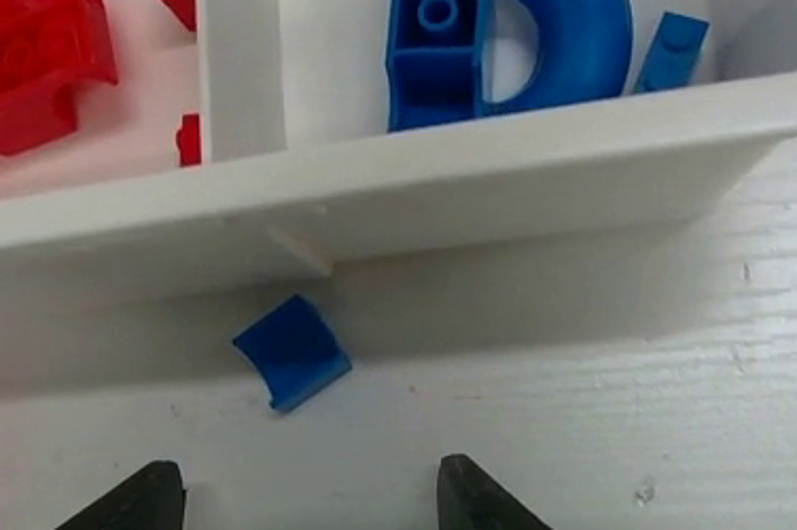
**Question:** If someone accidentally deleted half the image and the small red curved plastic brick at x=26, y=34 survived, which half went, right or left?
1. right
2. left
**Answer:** 1

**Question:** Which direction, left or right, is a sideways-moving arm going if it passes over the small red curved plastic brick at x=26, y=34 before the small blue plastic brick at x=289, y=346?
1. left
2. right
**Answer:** 2

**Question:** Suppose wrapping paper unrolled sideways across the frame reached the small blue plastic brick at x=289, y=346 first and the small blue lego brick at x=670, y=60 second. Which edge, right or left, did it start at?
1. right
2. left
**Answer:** 2

